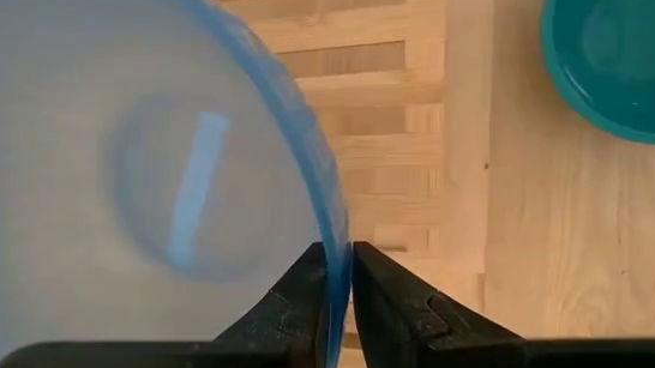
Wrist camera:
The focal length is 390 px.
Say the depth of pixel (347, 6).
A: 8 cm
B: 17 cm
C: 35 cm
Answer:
B
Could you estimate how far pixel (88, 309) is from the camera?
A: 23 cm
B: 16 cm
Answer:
B
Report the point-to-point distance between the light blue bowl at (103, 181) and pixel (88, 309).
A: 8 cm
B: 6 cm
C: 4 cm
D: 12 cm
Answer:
B
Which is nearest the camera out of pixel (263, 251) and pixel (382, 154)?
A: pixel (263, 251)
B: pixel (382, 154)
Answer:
A
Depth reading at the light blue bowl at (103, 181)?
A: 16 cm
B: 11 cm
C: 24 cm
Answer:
A
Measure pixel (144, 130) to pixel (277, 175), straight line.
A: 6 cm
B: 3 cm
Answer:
A
